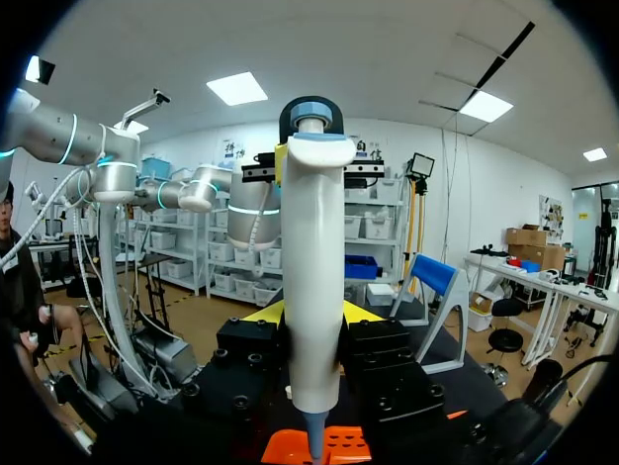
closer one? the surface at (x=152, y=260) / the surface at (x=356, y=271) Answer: surface at (x=152, y=260)
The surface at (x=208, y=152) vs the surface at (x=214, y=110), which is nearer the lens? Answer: surface at (x=214, y=110)
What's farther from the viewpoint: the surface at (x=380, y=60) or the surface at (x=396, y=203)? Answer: surface at (x=396, y=203)
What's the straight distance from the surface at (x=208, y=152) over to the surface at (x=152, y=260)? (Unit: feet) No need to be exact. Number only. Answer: 8
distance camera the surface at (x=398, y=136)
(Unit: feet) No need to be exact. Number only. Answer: 8
